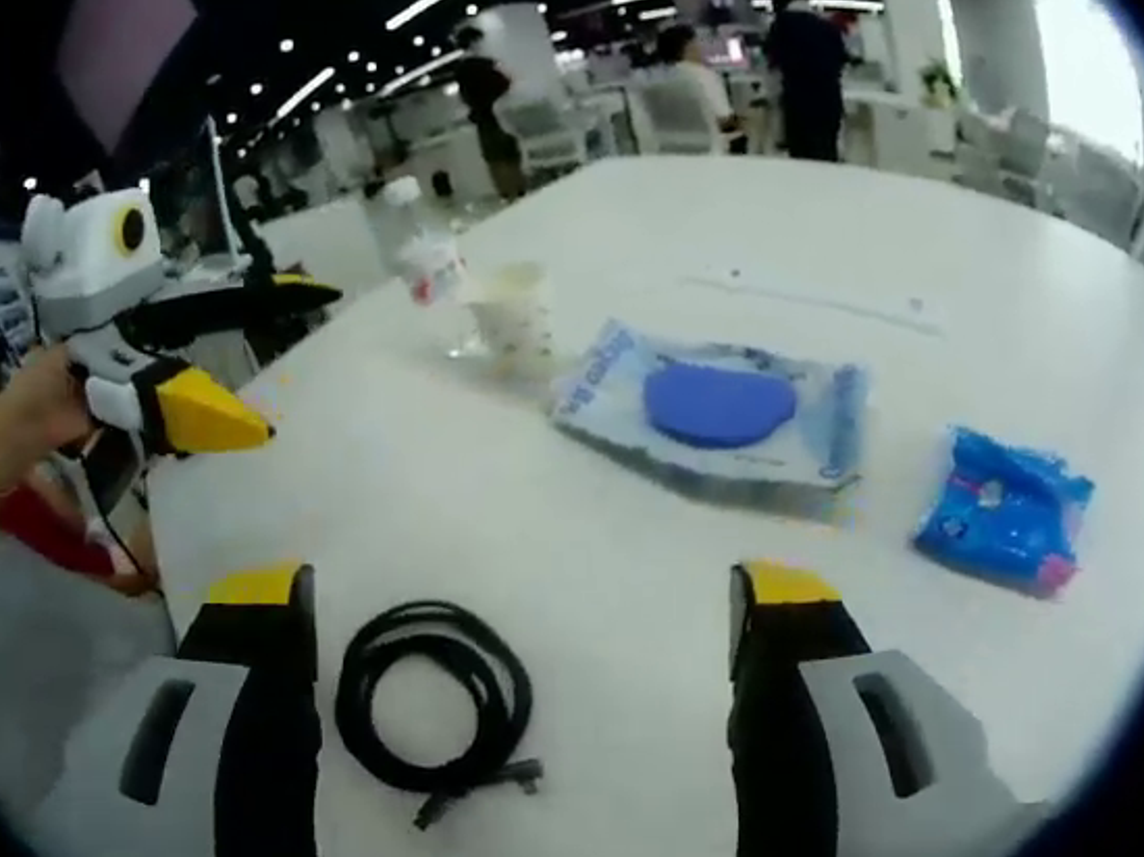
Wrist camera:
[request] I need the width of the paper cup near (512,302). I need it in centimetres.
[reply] around 5.6 centimetres
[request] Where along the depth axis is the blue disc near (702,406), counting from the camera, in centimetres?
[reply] around 26.4 centimetres
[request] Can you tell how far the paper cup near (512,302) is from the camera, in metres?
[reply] around 0.316 metres
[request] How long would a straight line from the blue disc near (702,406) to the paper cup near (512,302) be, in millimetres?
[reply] around 150 millimetres
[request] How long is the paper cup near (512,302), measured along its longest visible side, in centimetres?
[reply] around 8.9 centimetres
